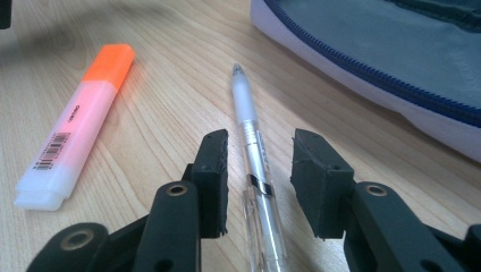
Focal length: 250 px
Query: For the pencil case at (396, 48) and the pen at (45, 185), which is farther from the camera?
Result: It's the pencil case.
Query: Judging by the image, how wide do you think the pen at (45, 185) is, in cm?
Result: 2.3 cm or so.
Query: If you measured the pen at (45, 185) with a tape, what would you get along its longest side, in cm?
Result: That's around 12.1 cm.
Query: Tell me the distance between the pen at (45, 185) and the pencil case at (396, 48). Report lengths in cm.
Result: About 21.5 cm apart.
